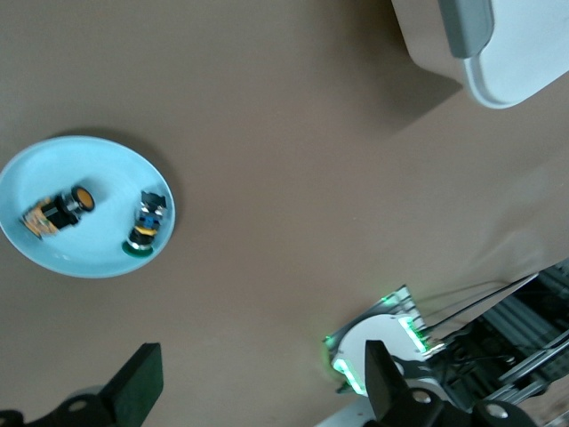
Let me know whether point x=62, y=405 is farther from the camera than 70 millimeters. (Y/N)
Y
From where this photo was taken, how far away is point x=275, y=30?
389 millimeters from the camera.
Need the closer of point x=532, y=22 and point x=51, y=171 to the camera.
Closer: point x=532, y=22
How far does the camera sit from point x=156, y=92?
Looks like 382 millimeters.
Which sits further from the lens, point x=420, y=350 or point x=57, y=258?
It's point x=420, y=350.
